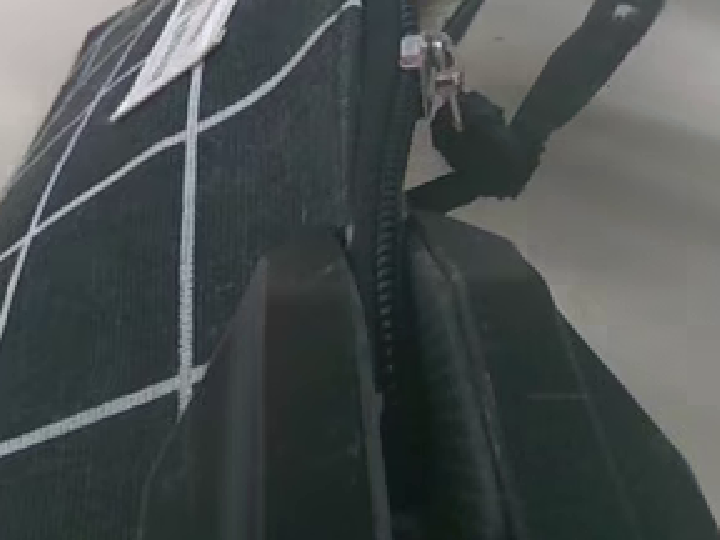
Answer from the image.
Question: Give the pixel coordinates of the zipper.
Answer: (428, 71)

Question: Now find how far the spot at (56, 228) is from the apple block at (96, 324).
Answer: Not in the image.

